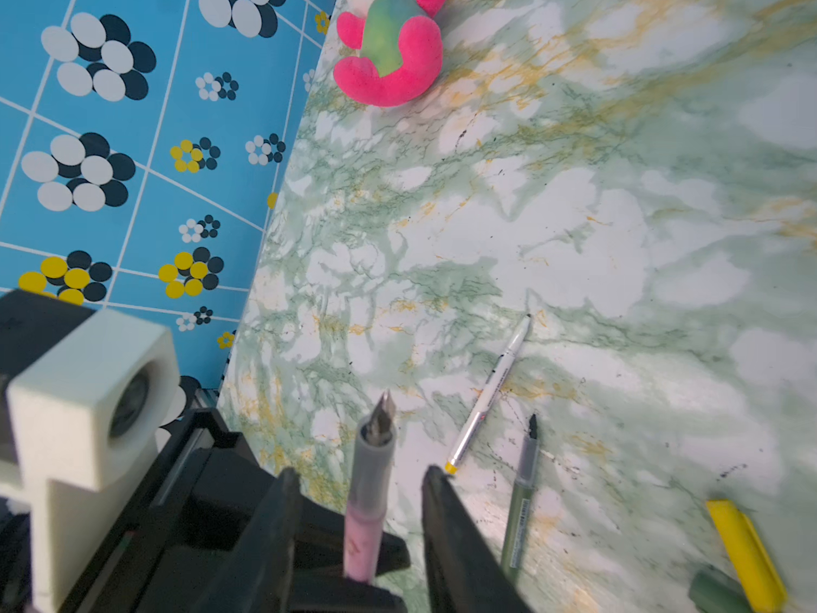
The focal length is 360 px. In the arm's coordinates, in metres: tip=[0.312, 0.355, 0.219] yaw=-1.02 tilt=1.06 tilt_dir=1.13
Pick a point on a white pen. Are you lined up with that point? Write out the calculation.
White pen: at (486, 399)
Where the gripper would land if it went straight down: (579, 445)
Gap right in the image ≈ -0.055 m
Gap up in the image ≈ 0.028 m
Image right, in the arm's axes = (cos(yaw), sin(yaw)) = (cos(-1.02), sin(-1.02)) = (0.523, -0.852)
Image up, in the arm's axes = (-sin(yaw), cos(yaw)) = (0.852, 0.523)
Move = gap right · image right + gap up · image up = -0.055 · (0.523, -0.852) + 0.028 · (0.852, 0.523) = (-0.005, 0.062) m
Goal = tip + move = (0.312, 0.355) + (-0.005, 0.062) = (0.307, 0.417) m
Distance to move = √((-0.005)² + 0.062²) = 0.062 m
Lined up (within 0.02 m)? 0.062 ≥ 0.02, so no
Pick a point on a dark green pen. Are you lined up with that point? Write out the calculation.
Dark green pen: at (530, 451)
Where the gripper would land if it went straight down: (579, 445)
Gap right in the image ≈ -0.030 m
Gap up in the image ≈ -0.004 m
Image right, in the arm's axes = (cos(yaw), sin(yaw)) = (cos(-1.02), sin(-1.02)) = (0.523, -0.852)
Image up, in the arm's axes = (-sin(yaw), cos(yaw)) = (0.852, 0.523)
Move = gap right · image right + gap up · image up = -0.030 · (0.523, -0.852) + (-0.004) · (0.852, 0.523) = (-0.019, 0.023) m
Goal = tip + move = (0.312, 0.355) + (-0.019, 0.023) = (0.293, 0.378) m
Distance to move = √((-0.019)² + 0.023²) = 0.030 m
Lined up (within 0.02 m)? 0.030 ≥ 0.02, so no
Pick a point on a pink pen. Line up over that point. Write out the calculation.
Pink pen: at (374, 440)
Where the gripper would land if it went straight down: (579, 445)
Gap right in the image ≈ 0.013 m (as if seen from straight overhead; perspective puts the point's pixel left of the landing spot)
Gap up in the image ≈ 0.010 m
Image right, in the arm's axes = (cos(yaw), sin(yaw)) = (cos(-1.02), sin(-1.02)) = (0.523, -0.852)
Image up, in the arm's axes = (-sin(yaw), cos(yaw)) = (0.852, 0.523)
Move = gap right · image right + gap up · image up = 0.013 · (0.523, -0.852) + 0.010 · (0.852, 0.523) = (0.015, -0.006) m
Goal = tip + move = (0.312, 0.355) + (0.015, -0.006) = (0.327, 0.349) m
Distance to move = √(0.015² + (-0.006)²) = 0.016 m
Lined up already (within 0.02 m)? 0.016 < 0.02, so yes
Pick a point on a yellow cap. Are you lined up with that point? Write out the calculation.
Yellow cap: at (760, 580)
Where the gripper would land if it went straight down: (579, 445)
Gap right in the image ≈ 0.067 m
Gap up in the image ≈ -0.052 m
Image right, in the arm's axes = (cos(yaw), sin(yaw)) = (cos(-1.02), sin(-1.02)) = (0.523, -0.852)
Image up, in the arm's axes = (-sin(yaw), cos(yaw)) = (0.852, 0.523)
Move = gap right · image right + gap up · image up = 0.067 · (0.523, -0.852) + (-0.052) · (0.852, 0.523) = (-0.009, -0.084) m
Goal = tip + move = (0.312, 0.355) + (-0.009, -0.084) = (0.303, 0.271) m
Distance to move = √((-0.009)² + (-0.084)²) = 0.084 m
Lined up (within 0.02 m)? 0.084 ≥ 0.02, so no
